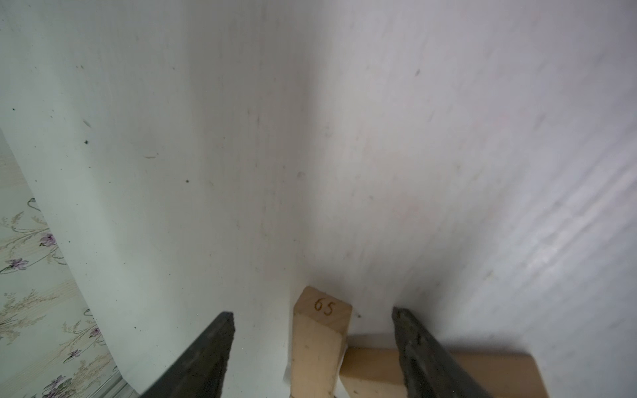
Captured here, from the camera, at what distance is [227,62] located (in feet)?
0.273

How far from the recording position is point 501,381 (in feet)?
0.240

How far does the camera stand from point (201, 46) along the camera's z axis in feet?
0.281

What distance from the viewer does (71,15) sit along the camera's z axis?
0.371 ft

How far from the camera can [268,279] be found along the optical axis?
0.407 ft

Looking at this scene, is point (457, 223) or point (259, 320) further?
point (259, 320)

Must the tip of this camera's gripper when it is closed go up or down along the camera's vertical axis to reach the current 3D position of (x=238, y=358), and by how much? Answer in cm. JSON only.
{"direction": "down", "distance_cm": 7.5}

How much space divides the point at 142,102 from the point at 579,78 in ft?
0.529

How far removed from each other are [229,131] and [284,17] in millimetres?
46

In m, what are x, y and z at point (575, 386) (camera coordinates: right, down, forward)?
(0.085, 0.058, 0.073)

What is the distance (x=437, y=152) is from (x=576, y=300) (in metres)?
0.056

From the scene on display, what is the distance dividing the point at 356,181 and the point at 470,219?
0.036 m

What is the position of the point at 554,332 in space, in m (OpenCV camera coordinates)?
(0.074, 0.040, 0.069)

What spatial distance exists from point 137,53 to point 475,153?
14.2 cm

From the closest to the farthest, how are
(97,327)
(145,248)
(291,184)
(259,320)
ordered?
(291,184) < (259,320) < (145,248) < (97,327)

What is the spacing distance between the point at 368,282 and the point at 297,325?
39mm

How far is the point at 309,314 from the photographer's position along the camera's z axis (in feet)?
0.324

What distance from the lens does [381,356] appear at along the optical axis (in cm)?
10.3

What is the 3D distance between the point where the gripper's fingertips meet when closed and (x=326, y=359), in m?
0.023

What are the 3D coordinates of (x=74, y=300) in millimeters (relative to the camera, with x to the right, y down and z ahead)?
(-425, 172, 391)

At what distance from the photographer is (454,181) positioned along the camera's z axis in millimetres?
65

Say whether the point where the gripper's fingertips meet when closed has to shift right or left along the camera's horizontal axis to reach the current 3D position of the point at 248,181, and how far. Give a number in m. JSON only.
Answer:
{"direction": "left", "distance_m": 0.031}

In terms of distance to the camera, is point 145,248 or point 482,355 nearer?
point 482,355

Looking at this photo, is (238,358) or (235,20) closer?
(235,20)

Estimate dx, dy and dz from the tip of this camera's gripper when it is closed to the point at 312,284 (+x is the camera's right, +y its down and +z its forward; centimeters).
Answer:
(-0.2, -1.0, 1.4)

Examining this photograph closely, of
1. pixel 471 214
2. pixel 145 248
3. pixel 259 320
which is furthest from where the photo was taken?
pixel 145 248

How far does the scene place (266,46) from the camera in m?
0.075
